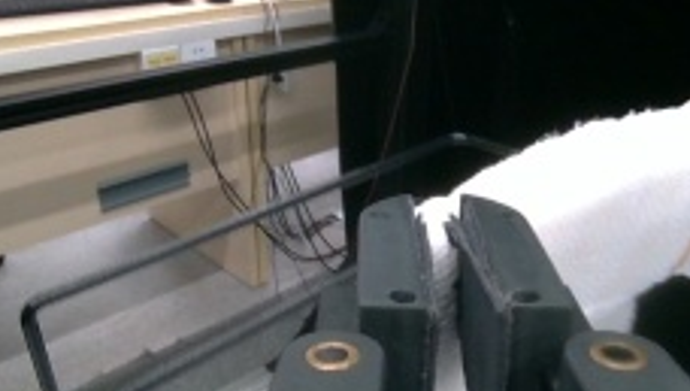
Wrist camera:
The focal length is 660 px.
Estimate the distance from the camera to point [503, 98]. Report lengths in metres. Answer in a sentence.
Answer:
The distance from the camera to point [503, 98] comes out to 1.43 meters.
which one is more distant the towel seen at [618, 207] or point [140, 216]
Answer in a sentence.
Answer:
Given the towel seen at [618, 207] and point [140, 216], the farther one from the lens is point [140, 216].
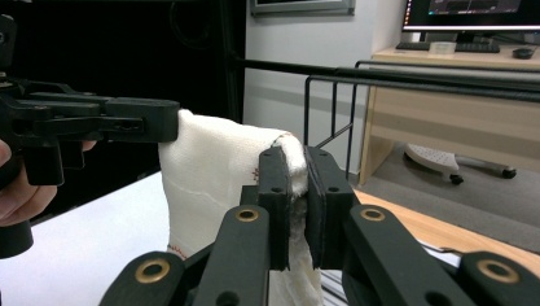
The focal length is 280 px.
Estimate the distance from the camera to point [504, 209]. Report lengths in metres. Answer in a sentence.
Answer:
The distance from the camera to point [504, 209] comes out to 1.42 meters.
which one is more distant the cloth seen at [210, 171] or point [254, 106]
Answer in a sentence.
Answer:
Given the cloth seen at [210, 171] and point [254, 106], the farther one from the lens is point [254, 106].
